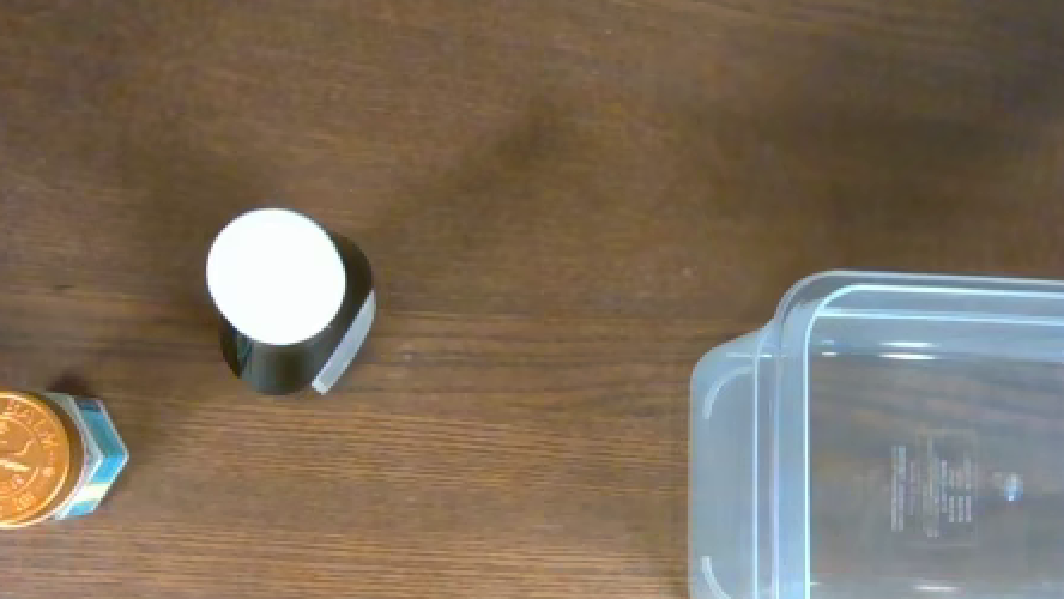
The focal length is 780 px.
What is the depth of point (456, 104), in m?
0.303
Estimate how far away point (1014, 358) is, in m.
0.343
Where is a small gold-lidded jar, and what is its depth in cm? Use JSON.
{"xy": [8, 461], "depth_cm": 21.6}
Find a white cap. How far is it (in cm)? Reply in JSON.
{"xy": [283, 300], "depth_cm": 17.9}
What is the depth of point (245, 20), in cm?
29.0
